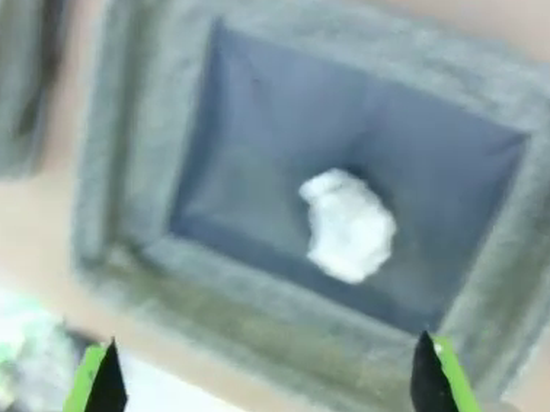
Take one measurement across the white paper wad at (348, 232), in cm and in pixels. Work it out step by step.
Physical span: about 7.3 cm
Edge pixels: (301, 185), (381, 266)
Span in the image = sqrt((381 - 301)^2 + (266 - 185)^2) = 114 px
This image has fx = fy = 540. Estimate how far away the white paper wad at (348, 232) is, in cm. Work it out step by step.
Distance from the camera = focal length * physical span / span in the image = 540 * 7.3 / 114 = 34.6 cm
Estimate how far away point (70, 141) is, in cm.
40.7
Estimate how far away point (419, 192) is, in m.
0.315
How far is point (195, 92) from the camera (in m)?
0.348
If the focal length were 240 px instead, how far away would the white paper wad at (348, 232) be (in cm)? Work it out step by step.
Distance from the camera = focal length * physical span / span in the image = 240 * 7.3 / 114 = 15.4 cm
